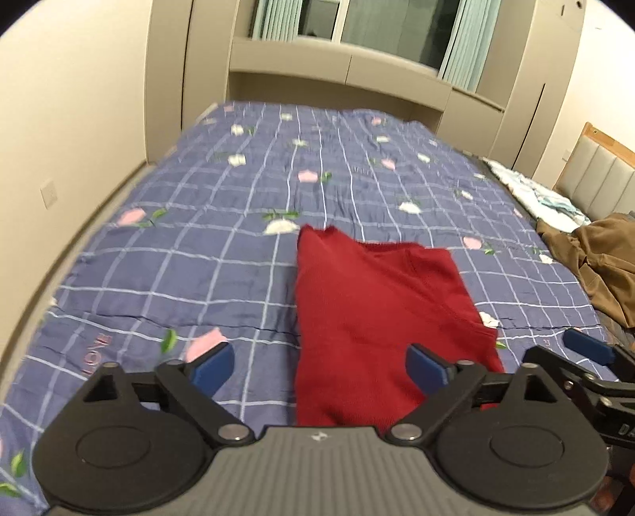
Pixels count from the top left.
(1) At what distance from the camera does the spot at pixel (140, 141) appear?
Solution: approximately 1478 mm
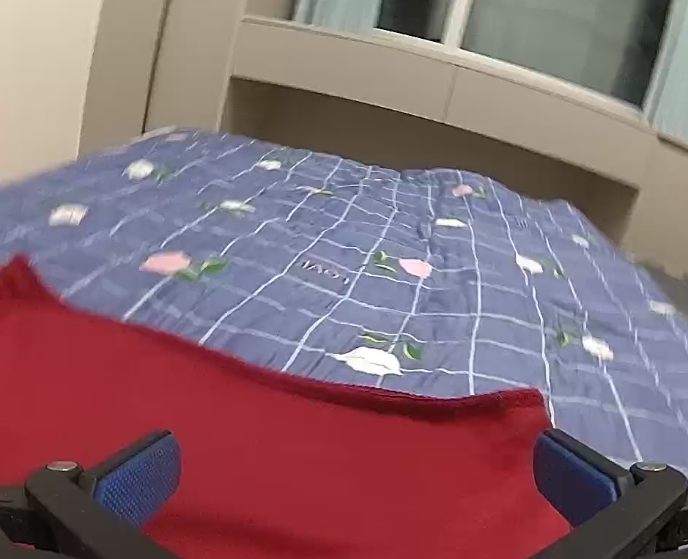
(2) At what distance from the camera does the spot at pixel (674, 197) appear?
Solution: approximately 1517 mm
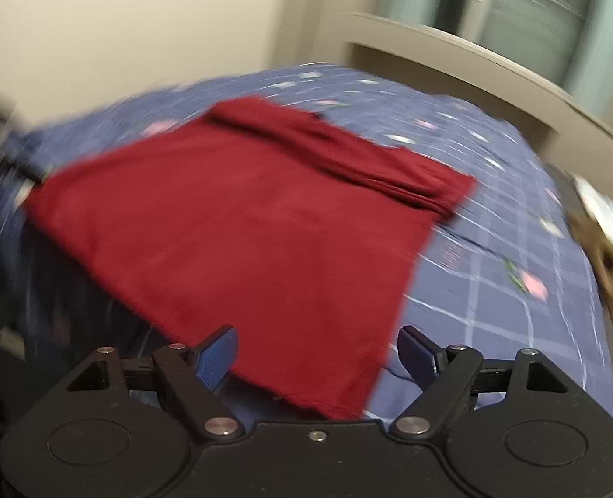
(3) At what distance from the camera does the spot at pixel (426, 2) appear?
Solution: approximately 1660 mm
